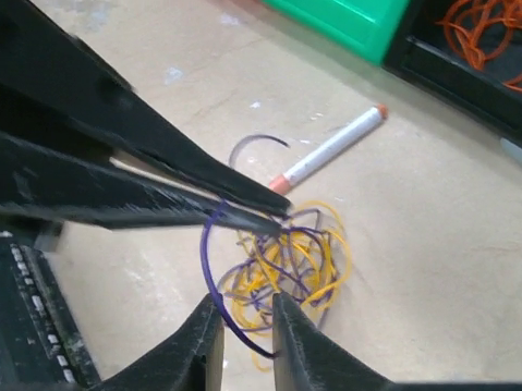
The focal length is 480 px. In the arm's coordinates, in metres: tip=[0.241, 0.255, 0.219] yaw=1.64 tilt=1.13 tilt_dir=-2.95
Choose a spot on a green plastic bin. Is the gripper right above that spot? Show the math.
Green plastic bin: pixel (353, 10)
Going straight down, the gripper lands at: (321, 332)
Offset right in the image ≈ 0.037 m
Offset up in the image ≈ 0.225 m
Image right, in the arm's axes = (cos(yaw), sin(yaw)) = (cos(1.64), sin(1.64)) = (-0.069, 0.998)
Image up, in the arm's axes = (-sin(yaw), cos(yaw)) = (-0.998, -0.069)
Move = offset right × image right + offset up × image up = 0.037 × (-0.069, 0.998) + 0.225 × (-0.998, -0.069) = (-0.227, 0.021) m
Goal = tip + move = (0.241, 0.255) + (-0.227, 0.021) = (0.014, 0.276) m
Distance to move = √((-0.227)² + 0.021²) = 0.228 m
Lined up (within 0.02 m)? 0.228 ≥ 0.02, so no
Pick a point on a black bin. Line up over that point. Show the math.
Black bin: pixel (421, 59)
Going straight down, the gripper lands at: (321, 332)
Offset right in the image ≈ 0.080 m
Offset up in the image ≈ 0.183 m
Image right, in the arm's axes = (cos(yaw), sin(yaw)) = (cos(1.64), sin(1.64)) = (-0.069, 0.998)
Image up, in the arm's axes = (-sin(yaw), cos(yaw)) = (-0.998, -0.069)
Move = offset right × image right + offset up × image up = 0.080 × (-0.069, 0.998) + 0.183 × (-0.998, -0.069) = (-0.188, 0.067) m
Goal = tip + move = (0.241, 0.255) + (-0.188, 0.067) = (0.053, 0.322) m
Distance to move = √((-0.188)² + 0.067²) = 0.200 m
Lined up already (within 0.02 m)? 0.200 ≥ 0.02, so no
